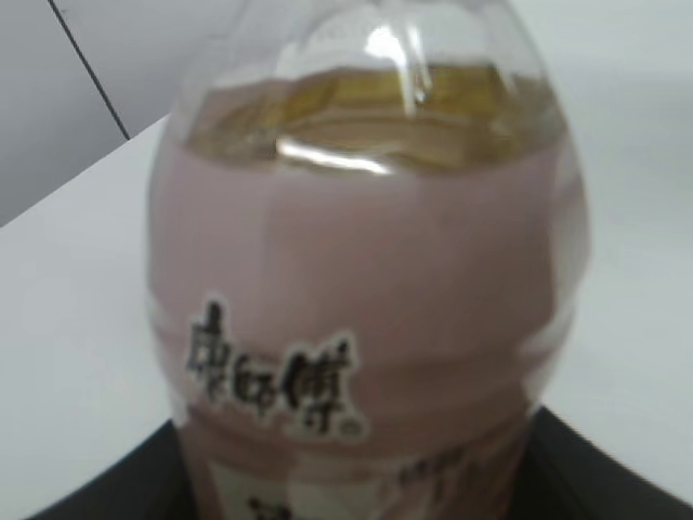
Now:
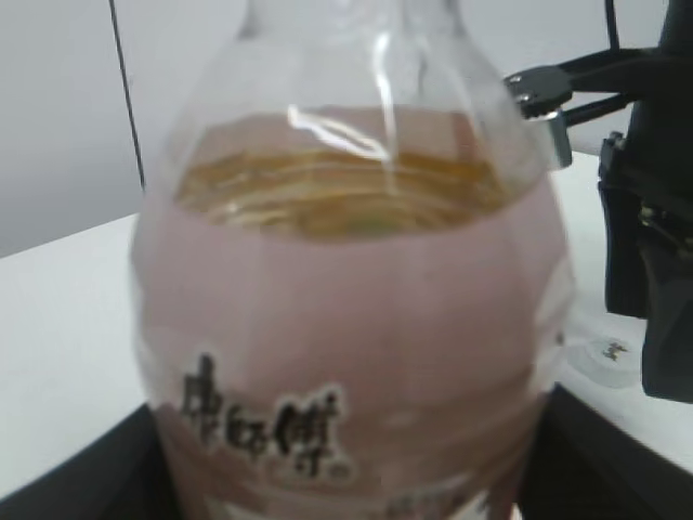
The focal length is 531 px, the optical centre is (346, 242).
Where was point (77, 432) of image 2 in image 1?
[108, 386]
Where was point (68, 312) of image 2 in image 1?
[70, 276]
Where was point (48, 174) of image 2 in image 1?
[7, 140]
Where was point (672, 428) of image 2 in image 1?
[648, 258]
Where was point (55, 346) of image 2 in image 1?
[67, 311]
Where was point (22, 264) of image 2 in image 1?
[14, 238]
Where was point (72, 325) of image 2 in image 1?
[76, 288]
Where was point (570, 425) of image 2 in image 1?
on the gripper
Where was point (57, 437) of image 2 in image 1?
[92, 393]
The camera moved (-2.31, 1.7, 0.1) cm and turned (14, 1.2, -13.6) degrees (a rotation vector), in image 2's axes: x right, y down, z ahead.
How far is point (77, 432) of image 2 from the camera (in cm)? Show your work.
In image 1: (108, 386)
Lens distortion: small
Without the rotation = (108, 386) rotated by (-14, -1.2, 13.6) degrees = (26, 468)
Disparity in x = 26 - 77 = -51 px
Pixels from centre = 26 - 346 = -320 px
Depth = (focal length * move right - pixels from centre * move ahead) / disparity = (531 * (-2.31) - (-320) * 0.1) / (-51) = (-1226.61 - (-32)) / (-51) = -1194.61 / (-51) = 23.4 cm
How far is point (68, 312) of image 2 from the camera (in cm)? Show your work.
In image 1: (70, 276)
Lens distortion: small
Without the rotation = (70, 276) rotated by (-14, -1.2, 13.6) degrees = (31, 339)
Disparity in x = 31 - 68 = -37 px
Pixels from centre = 31 - 346 = -315 px
Depth = (focal length * move right - pixels from centre * move ahead) / disparity = (531 * (-2.31) - (-315) * 0.1) / (-37) = (-1226.61 - (-31.5)) / (-37) = -1195.11 / (-37) = 32.3 cm
